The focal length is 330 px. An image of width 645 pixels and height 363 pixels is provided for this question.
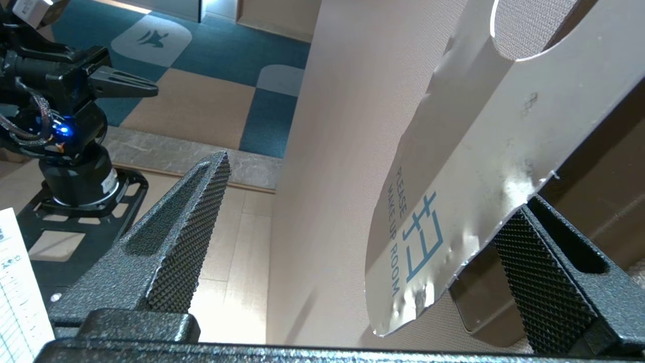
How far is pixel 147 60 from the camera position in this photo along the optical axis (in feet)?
6.706

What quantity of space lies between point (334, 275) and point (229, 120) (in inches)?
59.90

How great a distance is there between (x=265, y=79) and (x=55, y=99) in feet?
6.357

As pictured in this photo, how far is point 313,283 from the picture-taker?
1.598 ft

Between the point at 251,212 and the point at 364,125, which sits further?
the point at 251,212

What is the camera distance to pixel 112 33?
7.234 feet

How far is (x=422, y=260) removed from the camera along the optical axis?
110 mm

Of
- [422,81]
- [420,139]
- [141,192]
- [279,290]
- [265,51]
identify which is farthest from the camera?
[265,51]

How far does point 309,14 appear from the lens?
9.584 feet

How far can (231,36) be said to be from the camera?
263.6 centimetres

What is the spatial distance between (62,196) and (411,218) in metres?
0.548

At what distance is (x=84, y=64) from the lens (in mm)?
385

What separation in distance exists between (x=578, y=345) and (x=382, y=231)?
94mm

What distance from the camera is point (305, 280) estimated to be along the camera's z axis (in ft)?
1.792

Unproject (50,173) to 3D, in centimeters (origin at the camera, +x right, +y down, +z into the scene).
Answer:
(-38.5, -1.1, 45.2)

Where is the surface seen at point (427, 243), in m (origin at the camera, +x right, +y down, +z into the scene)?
(0.035, 0.021, 0.109)

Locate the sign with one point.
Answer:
(478, 166)

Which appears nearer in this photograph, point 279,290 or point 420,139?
point 420,139
